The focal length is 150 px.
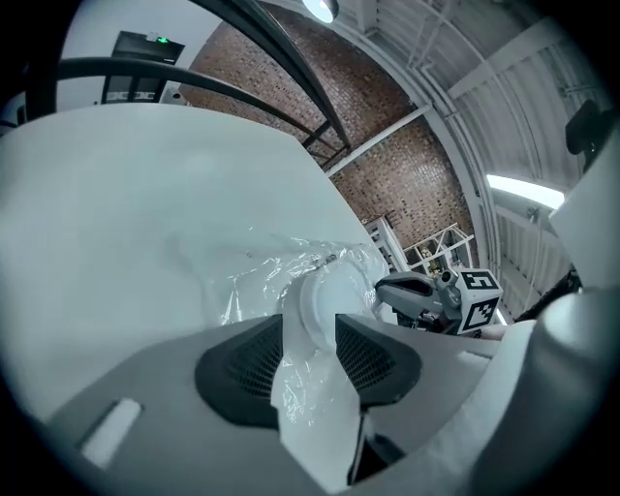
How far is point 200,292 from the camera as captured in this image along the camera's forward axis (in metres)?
0.080

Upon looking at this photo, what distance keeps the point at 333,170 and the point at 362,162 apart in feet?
1.768

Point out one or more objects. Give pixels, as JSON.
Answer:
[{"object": "white slipper", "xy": [324, 286]}]

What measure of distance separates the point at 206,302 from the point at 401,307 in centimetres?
23.7

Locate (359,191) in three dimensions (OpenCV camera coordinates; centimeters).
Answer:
(93.4, -100.7, 256.5)

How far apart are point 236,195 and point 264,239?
56 mm

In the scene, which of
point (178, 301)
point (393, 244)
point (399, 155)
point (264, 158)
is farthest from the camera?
point (399, 155)

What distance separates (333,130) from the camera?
2.191 meters

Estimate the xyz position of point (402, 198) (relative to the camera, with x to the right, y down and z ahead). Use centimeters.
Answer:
(169.2, -86.2, 235.1)

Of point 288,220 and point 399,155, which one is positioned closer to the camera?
point 288,220

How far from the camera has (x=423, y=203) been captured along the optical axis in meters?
2.251

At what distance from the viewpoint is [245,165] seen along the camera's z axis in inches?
6.76

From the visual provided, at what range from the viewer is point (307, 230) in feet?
0.714

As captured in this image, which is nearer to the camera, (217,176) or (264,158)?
(217,176)

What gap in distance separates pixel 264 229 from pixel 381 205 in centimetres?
286.9

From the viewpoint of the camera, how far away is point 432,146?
1762mm

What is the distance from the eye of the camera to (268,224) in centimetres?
16.0

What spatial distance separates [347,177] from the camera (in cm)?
252.0
